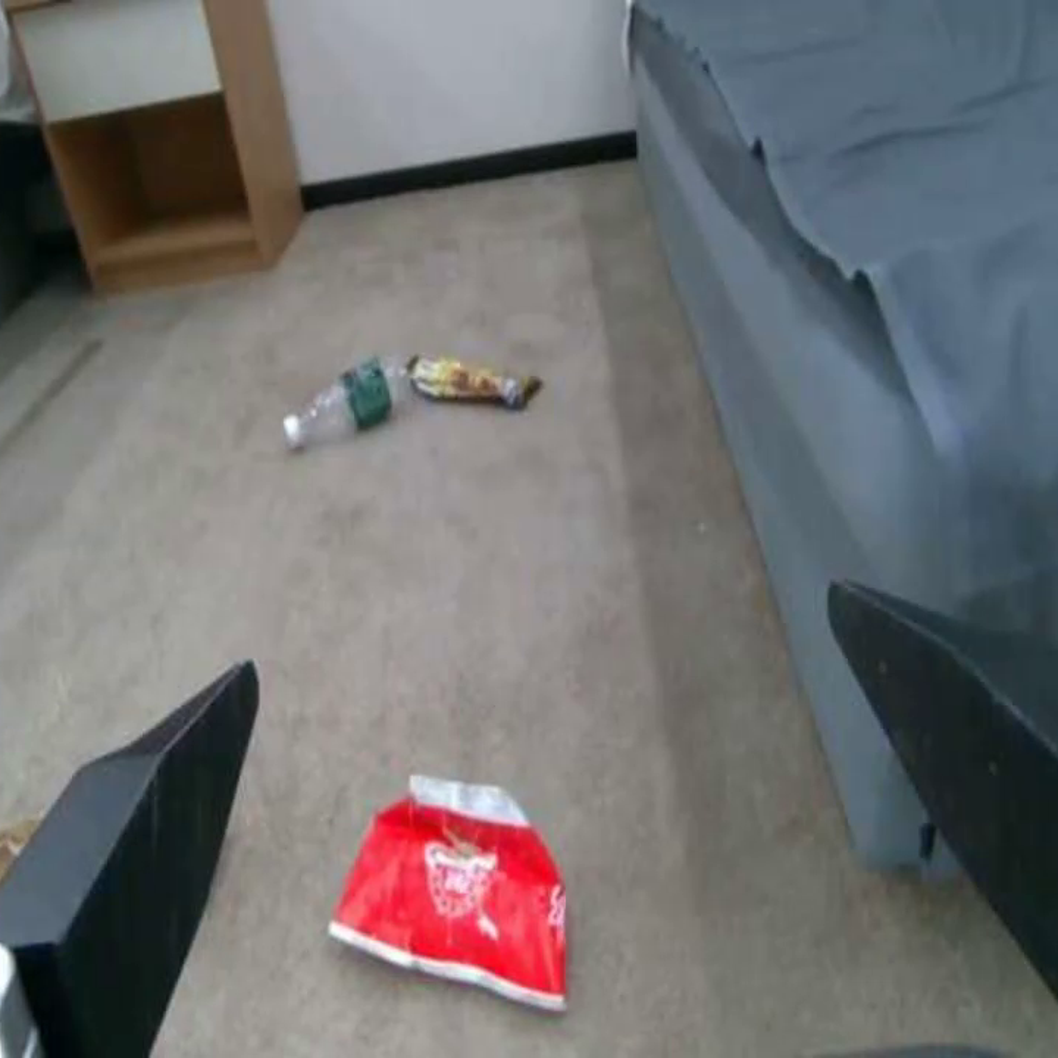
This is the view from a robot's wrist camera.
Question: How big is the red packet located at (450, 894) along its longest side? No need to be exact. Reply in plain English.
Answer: The estimated length of the red packet located at (450, 894) is 15 centimetres.

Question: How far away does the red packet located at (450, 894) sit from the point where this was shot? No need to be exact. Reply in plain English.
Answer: Along the camera's viewing axis, the red packet located at (450, 894) is 49 centimetres out.

